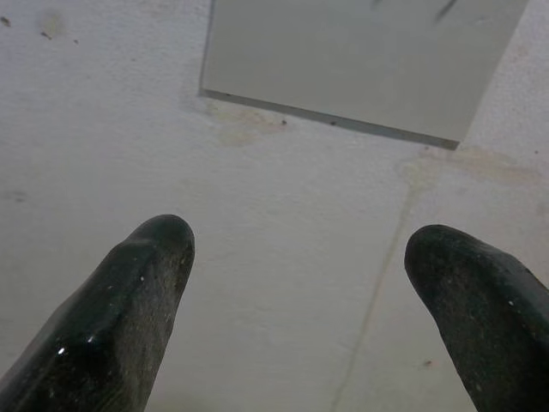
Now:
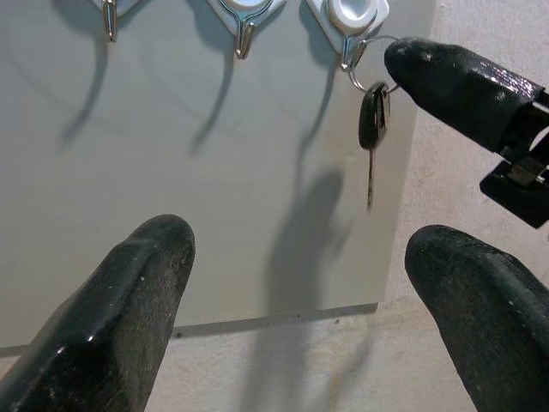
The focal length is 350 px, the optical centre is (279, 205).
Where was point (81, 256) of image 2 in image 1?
[299, 53]
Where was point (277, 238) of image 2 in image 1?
[406, 73]
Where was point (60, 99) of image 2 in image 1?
out of view
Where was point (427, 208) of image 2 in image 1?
[515, 80]
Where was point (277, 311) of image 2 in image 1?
[392, 125]
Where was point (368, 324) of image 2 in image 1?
[446, 158]
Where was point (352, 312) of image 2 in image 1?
[439, 144]
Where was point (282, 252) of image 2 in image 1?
[407, 84]
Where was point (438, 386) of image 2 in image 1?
[484, 229]
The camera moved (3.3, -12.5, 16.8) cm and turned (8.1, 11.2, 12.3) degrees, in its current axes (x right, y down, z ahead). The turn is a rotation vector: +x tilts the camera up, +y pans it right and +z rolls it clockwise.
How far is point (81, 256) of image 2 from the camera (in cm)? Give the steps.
In image 1: (299, 53)
Lens distortion: small
Without the rotation = (299, 53) rotated by (-8.1, -11.2, -12.3) degrees = (205, 113)
Shift in y = 113 - 256 = -143 px
Pixels from centre = 113 - 205 = -92 px
Depth = (focal length * move down - pixels from centre * move ahead) / shift = (350 * (-12.5) - (-92) * 16.8) / (-143) = (-4375 - (-1545.6)) / (-143) = -2829.4 / (-143) = 19.8 cm
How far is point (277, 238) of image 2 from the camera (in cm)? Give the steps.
In image 1: (406, 73)
Lens distortion: small
Without the rotation = (406, 73) rotated by (-8.1, -11.2, -12.3) degrees = (307, 116)
Shift in y = 116 - 238 = -122 px
Pixels from centre = 116 - 205 = -89 px
Depth = (focal length * move down - pixels from centre * move ahead) / shift = (350 * (-12.5) - (-89) * 16.8) / (-122) = (-4375 - (-1495.2)) / (-122) = -2879.8 / (-122) = 23.6 cm
